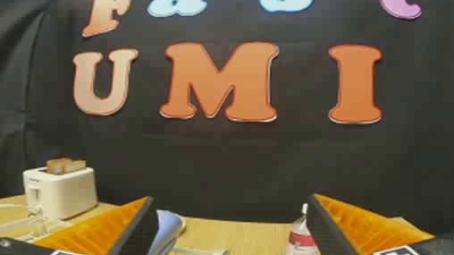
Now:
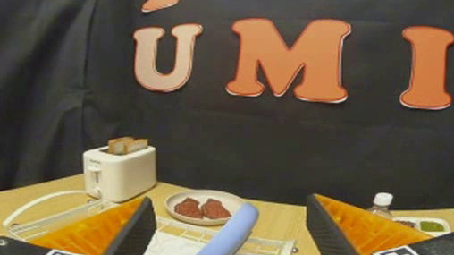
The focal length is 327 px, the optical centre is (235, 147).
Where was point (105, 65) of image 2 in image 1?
[46, 89]
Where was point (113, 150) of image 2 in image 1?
[51, 170]
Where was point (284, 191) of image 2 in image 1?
[218, 210]
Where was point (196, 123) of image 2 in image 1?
[130, 145]
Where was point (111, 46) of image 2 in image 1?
[52, 71]
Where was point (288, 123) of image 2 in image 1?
[221, 143]
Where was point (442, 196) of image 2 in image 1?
[379, 206]
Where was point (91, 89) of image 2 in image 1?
[32, 112]
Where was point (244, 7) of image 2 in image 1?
[178, 32]
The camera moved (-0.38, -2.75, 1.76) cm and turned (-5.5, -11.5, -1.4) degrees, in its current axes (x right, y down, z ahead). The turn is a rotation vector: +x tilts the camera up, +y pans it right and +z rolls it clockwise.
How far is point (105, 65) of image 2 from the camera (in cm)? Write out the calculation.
Same point in image 1: (46, 89)
Lens distortion: too large to triangulate
Depth ~ 97.9 cm
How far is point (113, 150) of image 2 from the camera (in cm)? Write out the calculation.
Same point in image 1: (51, 170)
Lens distortion: too large to triangulate
Depth ~ 71.4 cm
